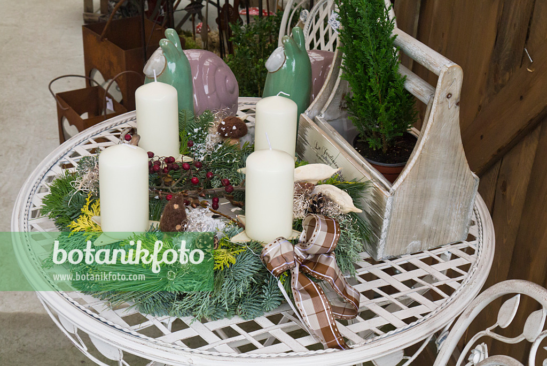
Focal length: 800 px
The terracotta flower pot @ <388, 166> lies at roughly 1.36 metres from the camera.
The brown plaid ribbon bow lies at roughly 1.22 metres from the camera.
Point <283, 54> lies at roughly 1.51 metres from the camera.
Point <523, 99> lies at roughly 1.54 metres from the camera.
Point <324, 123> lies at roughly 1.48 metres from the camera.
